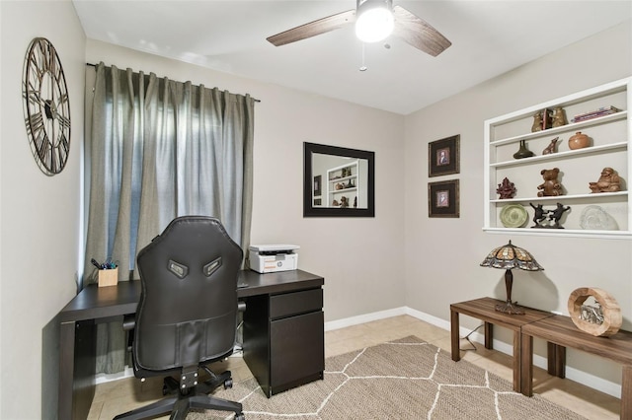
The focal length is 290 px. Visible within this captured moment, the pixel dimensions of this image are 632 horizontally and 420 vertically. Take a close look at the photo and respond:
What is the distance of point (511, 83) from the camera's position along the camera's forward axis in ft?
8.68

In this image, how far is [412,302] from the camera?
11.9 ft

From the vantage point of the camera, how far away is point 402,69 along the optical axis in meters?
2.62

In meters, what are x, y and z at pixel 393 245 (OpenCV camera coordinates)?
(0.97, 0.45, 3.67)

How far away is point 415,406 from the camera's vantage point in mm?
1882

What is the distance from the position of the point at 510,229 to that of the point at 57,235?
3.26m

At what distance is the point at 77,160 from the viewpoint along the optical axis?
193cm

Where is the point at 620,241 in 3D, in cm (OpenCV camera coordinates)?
(207, 21, 198)

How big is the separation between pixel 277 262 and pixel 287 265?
0.10m

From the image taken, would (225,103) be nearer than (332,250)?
Yes

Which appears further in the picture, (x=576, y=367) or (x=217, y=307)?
(x=576, y=367)

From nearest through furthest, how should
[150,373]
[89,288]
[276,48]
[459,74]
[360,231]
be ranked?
[150,373] → [89,288] → [276,48] → [459,74] → [360,231]

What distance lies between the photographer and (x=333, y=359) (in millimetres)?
2504

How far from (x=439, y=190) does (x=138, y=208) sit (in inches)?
117

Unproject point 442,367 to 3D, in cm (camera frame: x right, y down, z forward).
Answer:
(103, 127, 236)

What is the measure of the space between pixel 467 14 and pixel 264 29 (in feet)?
4.45

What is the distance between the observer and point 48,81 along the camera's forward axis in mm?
1383

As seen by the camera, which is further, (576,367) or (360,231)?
(360,231)

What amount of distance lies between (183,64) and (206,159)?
828mm

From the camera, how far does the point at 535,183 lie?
2506mm

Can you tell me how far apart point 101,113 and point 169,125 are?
0.44 m

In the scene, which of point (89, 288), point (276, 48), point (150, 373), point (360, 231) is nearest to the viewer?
point (150, 373)

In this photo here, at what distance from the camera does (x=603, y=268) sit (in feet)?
6.77
